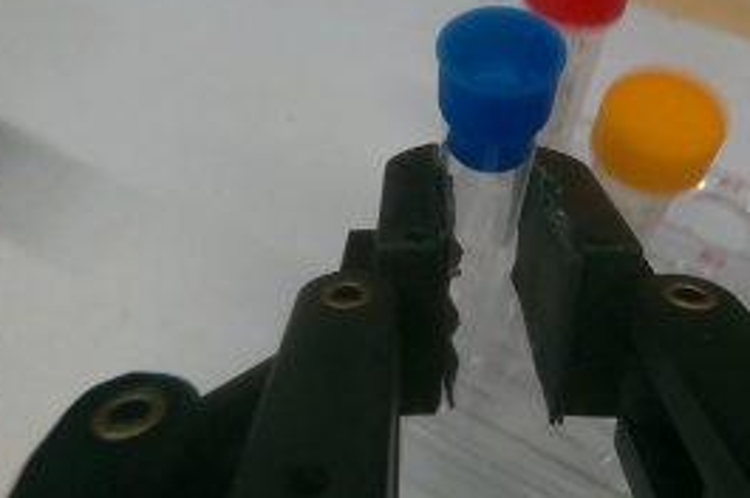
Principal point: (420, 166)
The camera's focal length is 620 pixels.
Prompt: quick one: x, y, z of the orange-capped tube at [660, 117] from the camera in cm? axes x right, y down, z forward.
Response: (3.9, -0.8, 10.1)

